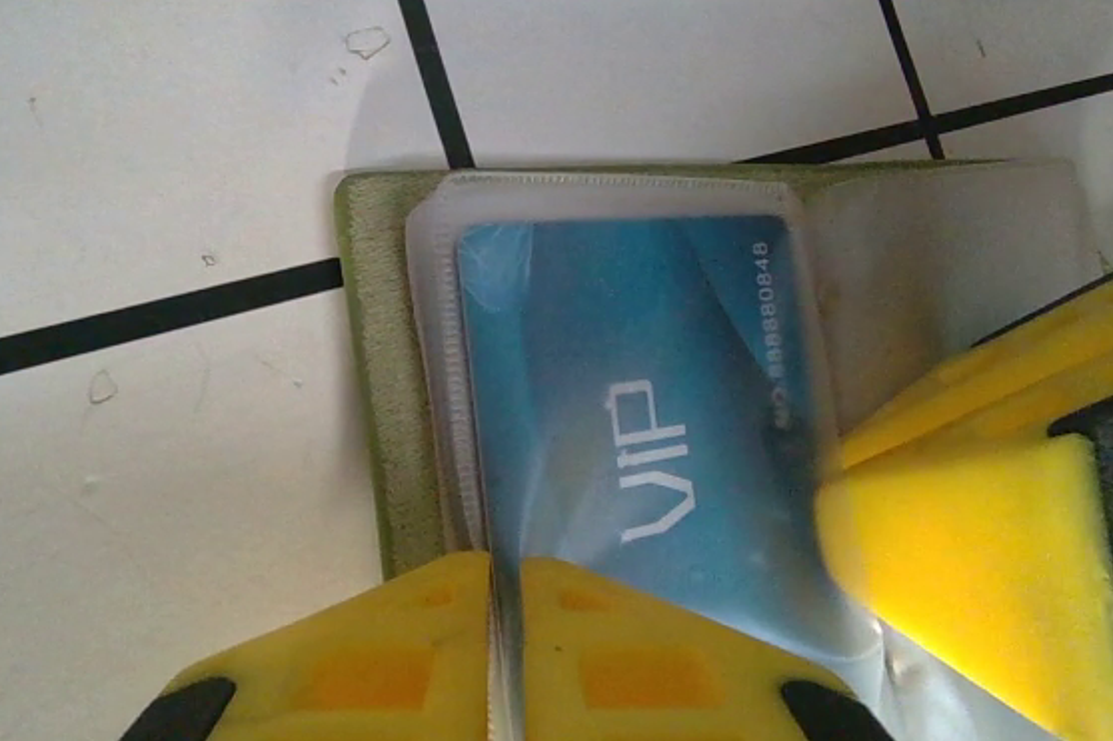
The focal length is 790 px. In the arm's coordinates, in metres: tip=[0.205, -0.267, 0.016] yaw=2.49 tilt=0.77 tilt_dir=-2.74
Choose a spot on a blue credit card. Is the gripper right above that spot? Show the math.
Blue credit card: pixel (642, 384)
Going straight down, the gripper lands at: (468, 586)
Error right in the image ~ 0.021 m
Error up in the image ~ 0.026 m
Image right, in the arm's axes = (cos(yaw), sin(yaw)) = (cos(2.49), sin(2.49)) = (-0.795, 0.606)
Image up, in the arm's axes = (-sin(yaw), cos(yaw)) = (-0.606, -0.795)
Move = error right * image right + error up * image up = 0.021 * (-0.795, 0.606) + 0.026 * (-0.606, -0.795) = (-0.032, -0.008) m
Target = tip + move = (0.205, -0.267) + (-0.032, -0.008) = (0.173, -0.275) m
Distance to move = sqrt((-0.032)**2 + (-0.008)**2) = 0.033 m
Lined up (within 0.02 m)? 0.033 >= 0.02, so no
